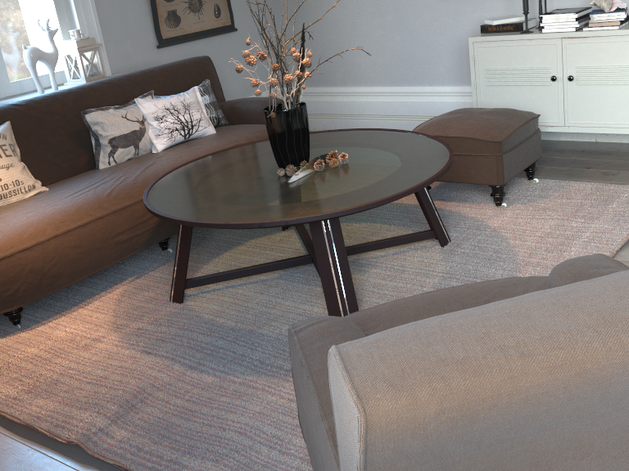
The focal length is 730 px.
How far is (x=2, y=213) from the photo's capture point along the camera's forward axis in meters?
3.25

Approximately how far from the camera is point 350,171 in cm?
292

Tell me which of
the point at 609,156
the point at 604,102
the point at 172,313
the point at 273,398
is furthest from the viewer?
the point at 609,156

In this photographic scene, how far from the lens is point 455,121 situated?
3682mm

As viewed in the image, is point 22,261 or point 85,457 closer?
point 85,457

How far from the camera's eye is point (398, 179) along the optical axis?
2.73 metres

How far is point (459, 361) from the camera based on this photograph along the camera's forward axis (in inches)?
37.6

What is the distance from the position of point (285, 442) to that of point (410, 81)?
12.0 feet

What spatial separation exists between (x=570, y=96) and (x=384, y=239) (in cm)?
159

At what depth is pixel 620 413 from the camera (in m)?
1.03

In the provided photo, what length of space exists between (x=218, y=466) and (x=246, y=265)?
1469mm

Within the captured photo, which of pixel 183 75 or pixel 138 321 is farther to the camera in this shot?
pixel 183 75

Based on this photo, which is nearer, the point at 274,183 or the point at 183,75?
the point at 274,183

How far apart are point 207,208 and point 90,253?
2.51 feet

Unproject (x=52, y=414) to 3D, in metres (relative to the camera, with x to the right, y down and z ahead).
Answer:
(-0.84, 0.57, 2.40)

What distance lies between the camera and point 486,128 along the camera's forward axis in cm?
352

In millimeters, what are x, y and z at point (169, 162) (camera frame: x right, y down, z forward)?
(-729, -372, 3702)

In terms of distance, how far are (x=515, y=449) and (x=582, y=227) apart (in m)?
2.41

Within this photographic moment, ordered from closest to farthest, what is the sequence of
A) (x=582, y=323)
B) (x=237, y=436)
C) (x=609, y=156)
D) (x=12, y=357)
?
(x=582, y=323)
(x=237, y=436)
(x=12, y=357)
(x=609, y=156)

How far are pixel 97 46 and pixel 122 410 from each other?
2779 mm

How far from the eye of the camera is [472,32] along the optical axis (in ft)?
15.7

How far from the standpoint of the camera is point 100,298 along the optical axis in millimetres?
3296

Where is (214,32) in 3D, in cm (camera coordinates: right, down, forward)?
(-74, -151, 537)
